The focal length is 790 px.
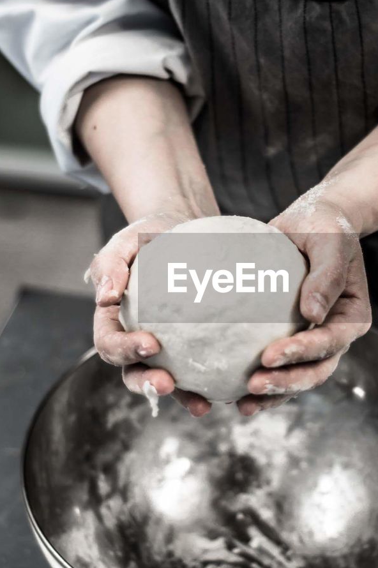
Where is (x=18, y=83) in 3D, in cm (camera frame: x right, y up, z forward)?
(-52, 62, 244)

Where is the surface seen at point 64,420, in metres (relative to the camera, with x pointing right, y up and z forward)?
(-0.13, -0.15, 0.86)

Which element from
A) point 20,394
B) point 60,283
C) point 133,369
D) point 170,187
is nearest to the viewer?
point 133,369

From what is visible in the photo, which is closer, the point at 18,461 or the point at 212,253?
the point at 212,253

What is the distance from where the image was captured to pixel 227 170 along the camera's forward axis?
3.58 feet

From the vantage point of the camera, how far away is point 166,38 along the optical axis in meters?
1.01

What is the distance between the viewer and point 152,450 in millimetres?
913

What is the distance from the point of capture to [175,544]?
2.75 feet

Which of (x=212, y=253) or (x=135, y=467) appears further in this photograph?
(x=135, y=467)

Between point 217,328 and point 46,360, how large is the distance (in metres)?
0.43

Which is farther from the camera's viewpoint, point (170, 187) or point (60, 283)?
point (60, 283)

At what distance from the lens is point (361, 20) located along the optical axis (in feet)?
2.91

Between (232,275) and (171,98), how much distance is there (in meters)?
0.37

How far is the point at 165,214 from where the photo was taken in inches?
32.0

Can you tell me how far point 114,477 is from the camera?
0.88 m

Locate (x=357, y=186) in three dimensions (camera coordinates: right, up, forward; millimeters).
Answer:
(176, 102, 815)

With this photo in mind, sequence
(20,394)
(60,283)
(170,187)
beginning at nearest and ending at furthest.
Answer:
1. (170,187)
2. (20,394)
3. (60,283)

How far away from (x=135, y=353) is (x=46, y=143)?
6.46 ft

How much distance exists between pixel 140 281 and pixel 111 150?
270 millimetres

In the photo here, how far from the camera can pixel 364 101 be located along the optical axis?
965 mm

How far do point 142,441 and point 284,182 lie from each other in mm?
398

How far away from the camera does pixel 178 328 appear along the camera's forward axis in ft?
2.34

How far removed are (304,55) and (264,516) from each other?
20.9 inches
